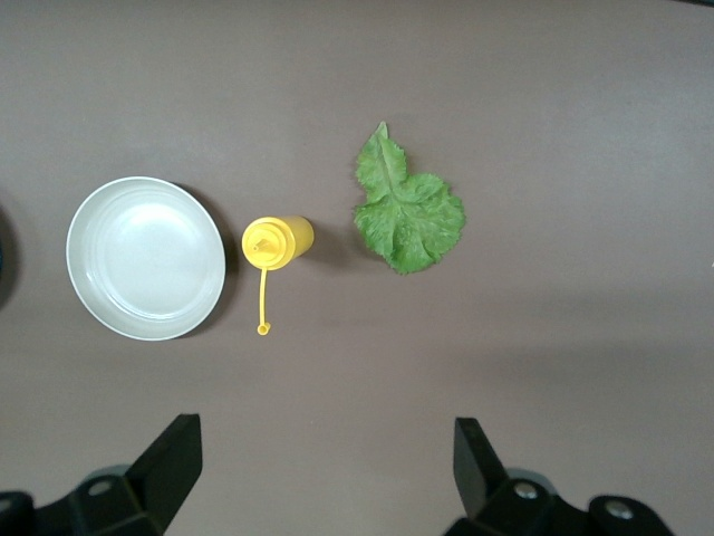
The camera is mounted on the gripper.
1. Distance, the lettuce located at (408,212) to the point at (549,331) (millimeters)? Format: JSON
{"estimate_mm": 221}
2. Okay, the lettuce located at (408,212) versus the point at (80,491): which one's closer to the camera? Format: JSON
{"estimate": "point at (80,491)"}
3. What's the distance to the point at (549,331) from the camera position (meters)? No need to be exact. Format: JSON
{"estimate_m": 0.52}
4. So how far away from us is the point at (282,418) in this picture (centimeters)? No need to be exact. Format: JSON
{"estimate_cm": 56}
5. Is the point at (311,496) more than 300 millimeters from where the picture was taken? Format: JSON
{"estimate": true}
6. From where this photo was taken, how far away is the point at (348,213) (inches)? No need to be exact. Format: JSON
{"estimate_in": 20}
